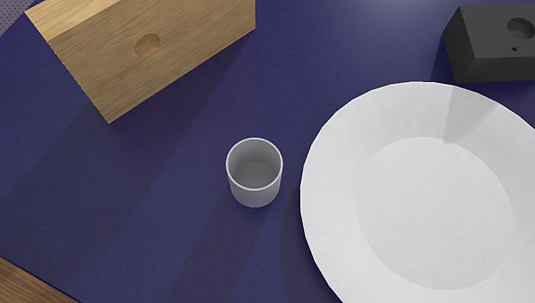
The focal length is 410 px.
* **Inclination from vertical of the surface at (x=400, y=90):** 69 deg
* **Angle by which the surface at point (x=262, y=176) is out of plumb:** 90 deg
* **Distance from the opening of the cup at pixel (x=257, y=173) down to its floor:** 53 millimetres
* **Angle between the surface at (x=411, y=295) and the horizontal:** 17 deg
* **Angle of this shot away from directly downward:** 23 deg
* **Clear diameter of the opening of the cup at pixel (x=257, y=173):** 47 millimetres
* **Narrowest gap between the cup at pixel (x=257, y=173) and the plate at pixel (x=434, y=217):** 19 millimetres
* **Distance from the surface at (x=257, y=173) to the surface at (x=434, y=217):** 177 millimetres
